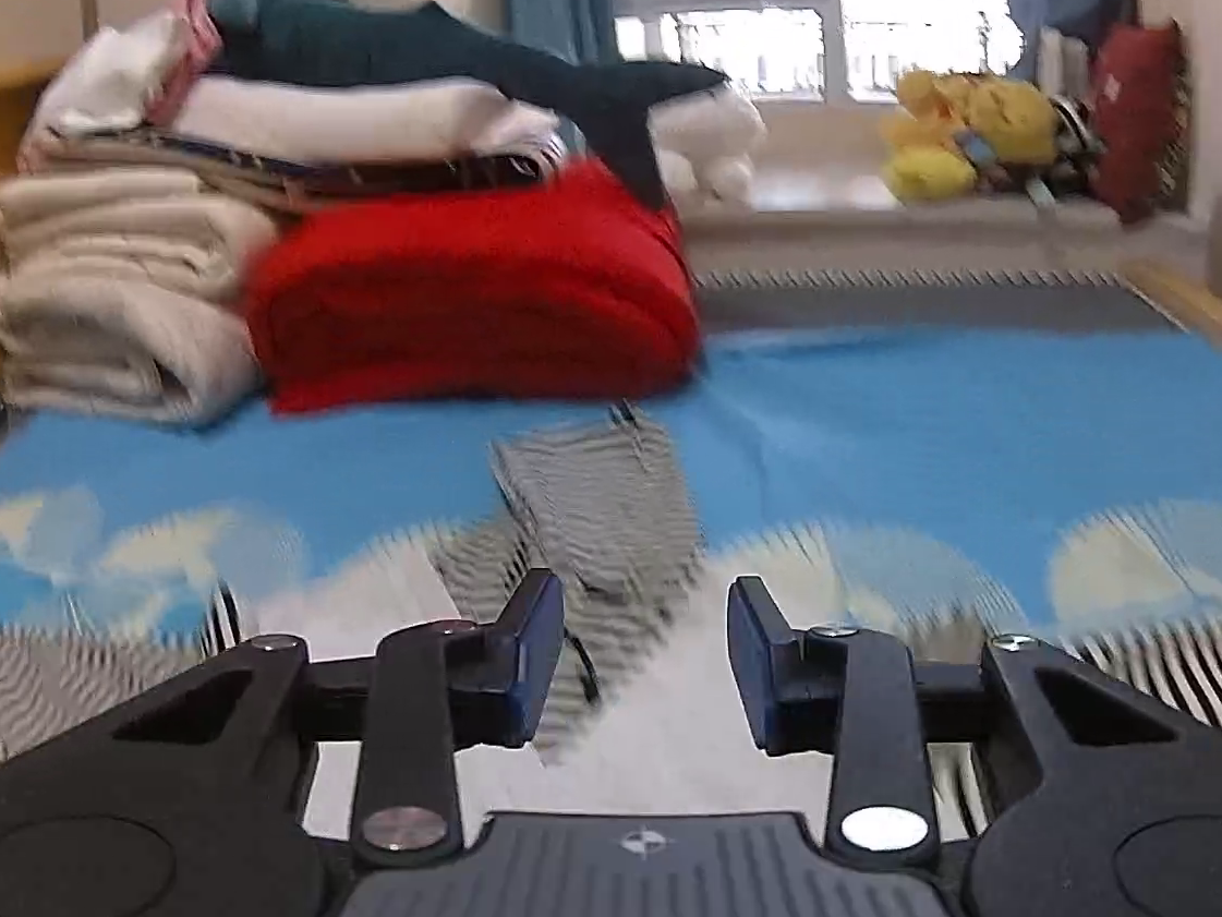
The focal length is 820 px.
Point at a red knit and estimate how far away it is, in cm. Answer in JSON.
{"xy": [529, 292], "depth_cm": 92.2}
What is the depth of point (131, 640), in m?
0.58
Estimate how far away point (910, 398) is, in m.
0.93
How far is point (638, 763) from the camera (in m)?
0.45
